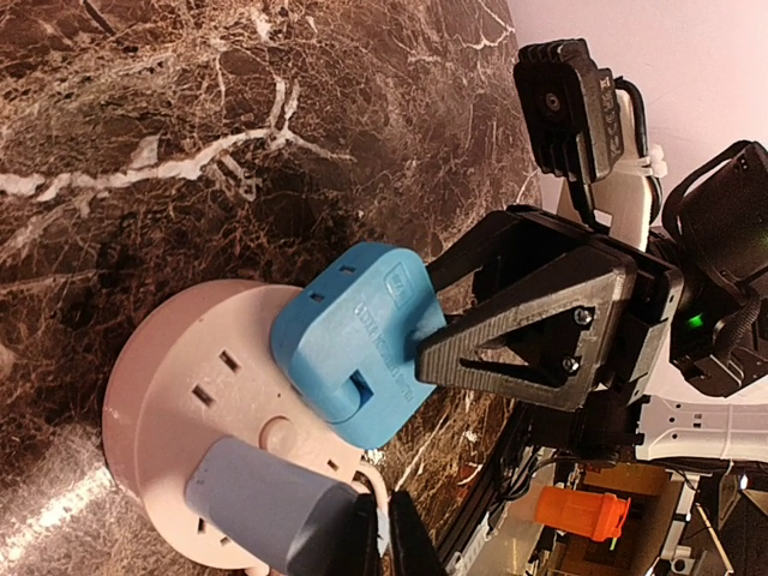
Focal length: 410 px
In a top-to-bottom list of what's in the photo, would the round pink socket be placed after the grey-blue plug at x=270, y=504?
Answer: no
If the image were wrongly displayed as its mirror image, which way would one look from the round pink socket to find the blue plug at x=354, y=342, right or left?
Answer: left
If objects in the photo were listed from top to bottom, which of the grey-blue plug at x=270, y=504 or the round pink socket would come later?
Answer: the grey-blue plug
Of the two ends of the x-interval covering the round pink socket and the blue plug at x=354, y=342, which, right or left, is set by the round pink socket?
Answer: left
